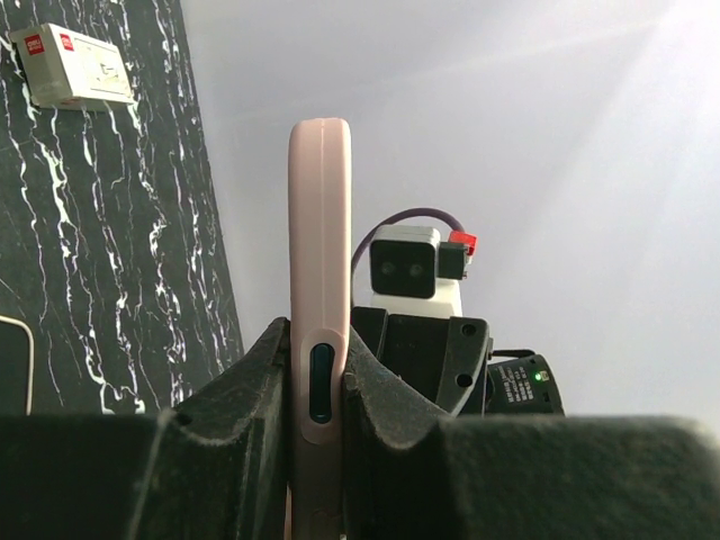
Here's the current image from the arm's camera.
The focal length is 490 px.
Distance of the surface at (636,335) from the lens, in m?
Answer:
about 0.766 m
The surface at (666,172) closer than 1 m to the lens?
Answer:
yes
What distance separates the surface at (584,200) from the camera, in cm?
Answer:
about 77.1 cm
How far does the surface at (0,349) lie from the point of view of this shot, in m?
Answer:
about 0.266 m
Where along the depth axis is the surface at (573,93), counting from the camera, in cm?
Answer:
about 77.5 cm
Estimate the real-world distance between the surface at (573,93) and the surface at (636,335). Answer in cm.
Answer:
about 38.2 cm
